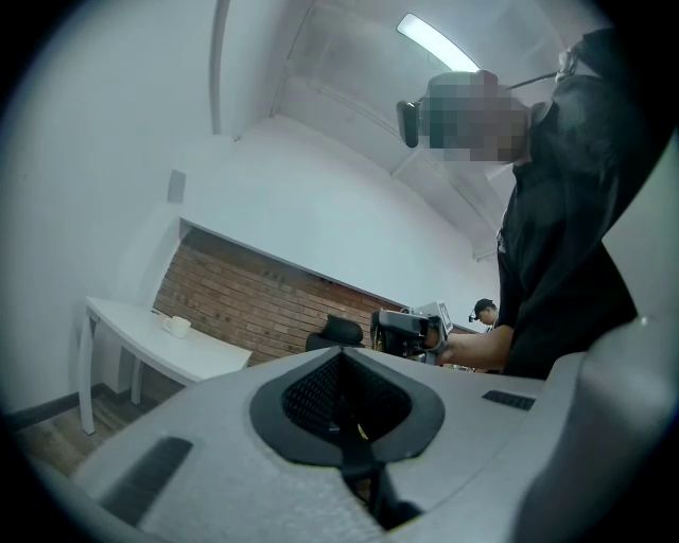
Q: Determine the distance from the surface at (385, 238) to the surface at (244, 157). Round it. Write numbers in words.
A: One hundred fifty-four centimetres.
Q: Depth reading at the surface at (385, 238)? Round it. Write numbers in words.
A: One hundred fifty-five centimetres.
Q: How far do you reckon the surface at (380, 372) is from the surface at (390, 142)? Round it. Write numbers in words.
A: Two hundred twenty-six centimetres.
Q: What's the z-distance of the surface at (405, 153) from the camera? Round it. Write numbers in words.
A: One hundred sixty-three centimetres.
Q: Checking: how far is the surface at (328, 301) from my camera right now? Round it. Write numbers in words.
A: One hundred thirty centimetres.
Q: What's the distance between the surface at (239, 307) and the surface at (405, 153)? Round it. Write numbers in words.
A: Two hundred thirty-seven centimetres.
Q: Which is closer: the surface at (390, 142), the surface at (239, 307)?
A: The surface at (239, 307).
